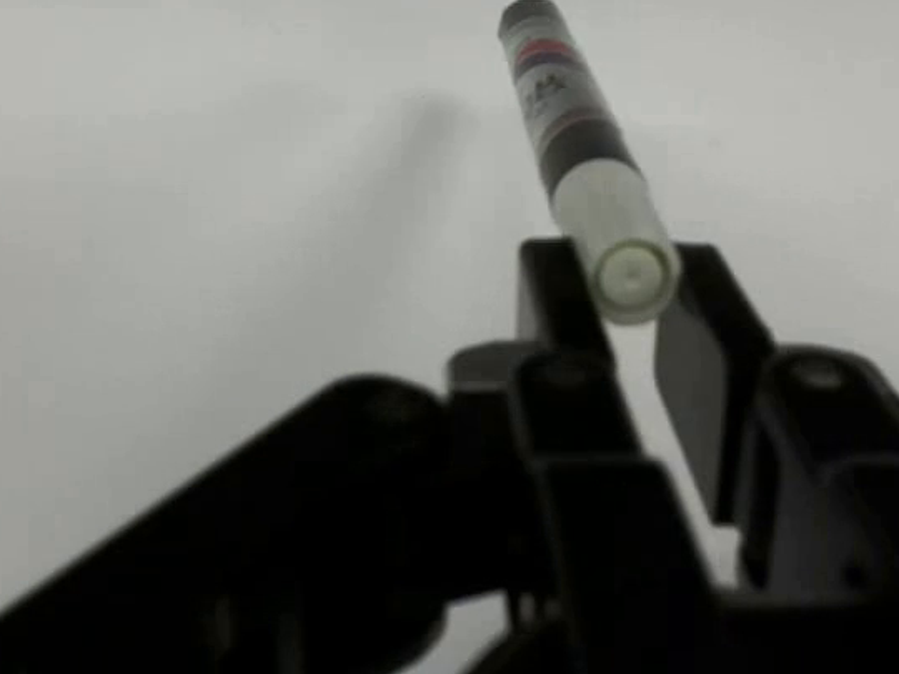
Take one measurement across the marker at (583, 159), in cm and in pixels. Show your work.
True size: about 1.4 cm
Edge pixels: (542, 180), (623, 140)
Size in the image = sqrt((623 - 542)^2 + (180 - 140)^2) = 90 px
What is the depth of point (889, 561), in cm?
9.3
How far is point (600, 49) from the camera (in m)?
0.348
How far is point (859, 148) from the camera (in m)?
0.353
